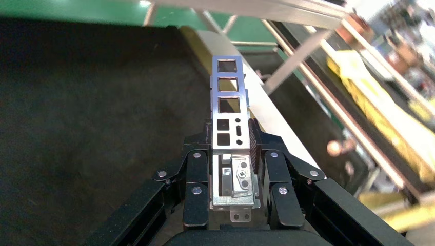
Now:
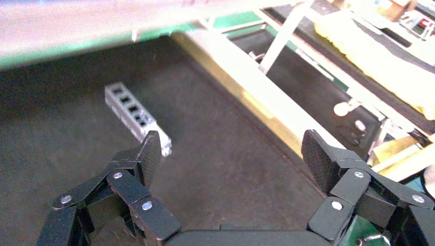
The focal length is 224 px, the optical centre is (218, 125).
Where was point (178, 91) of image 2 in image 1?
[172, 88]
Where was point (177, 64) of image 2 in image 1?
[179, 60]
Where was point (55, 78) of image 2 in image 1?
[33, 38]
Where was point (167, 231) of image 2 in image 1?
on the gripper
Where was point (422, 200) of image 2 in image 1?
on the gripper
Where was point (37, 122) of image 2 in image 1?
out of view
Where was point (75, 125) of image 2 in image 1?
[39, 95]
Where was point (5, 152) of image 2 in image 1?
out of view
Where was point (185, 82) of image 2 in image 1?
[183, 81]
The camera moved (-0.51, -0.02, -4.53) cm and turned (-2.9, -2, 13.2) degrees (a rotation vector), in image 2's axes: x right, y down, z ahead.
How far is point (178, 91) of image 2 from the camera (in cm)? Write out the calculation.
Match in image 1: (172, 88)
Lens distortion: small
With the camera's turn undone = (172, 88) rotated by (2.9, 2, -13.2) degrees = (171, 87)
Shift in x = 171 - 178 = -7 px, too small to triangulate
Depth: about 44.9 cm
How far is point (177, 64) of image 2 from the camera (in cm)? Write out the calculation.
Match in image 1: (179, 60)
Lens distortion: small
With the camera's turn undone = (179, 60) rotated by (2.9, 2, -13.2) degrees = (171, 58)
Shift in x = 171 - 177 = -6 px, too small to triangulate
Depth: about 49.5 cm
